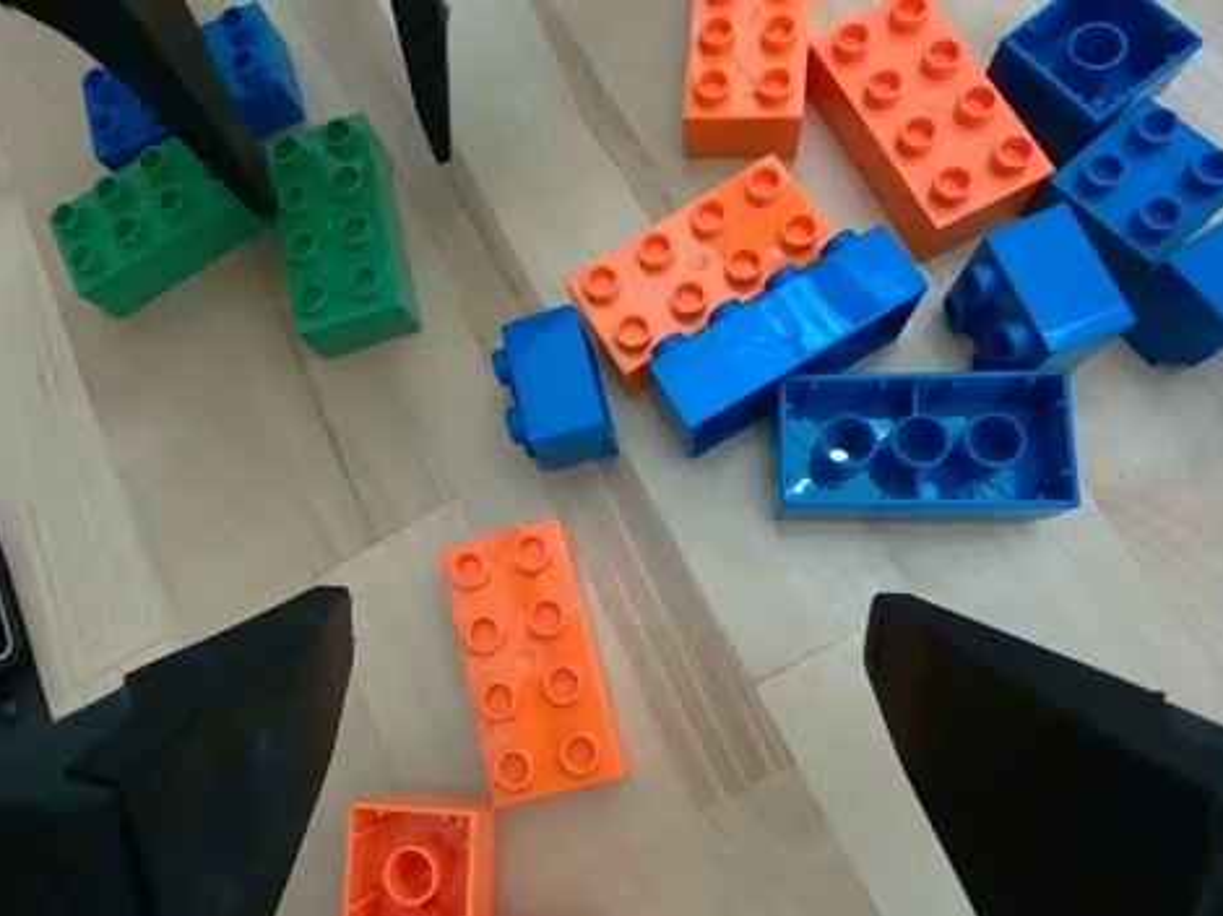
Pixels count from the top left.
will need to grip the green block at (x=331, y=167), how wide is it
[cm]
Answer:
3.3
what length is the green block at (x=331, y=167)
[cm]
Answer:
6.5
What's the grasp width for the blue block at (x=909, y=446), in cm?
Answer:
3.4
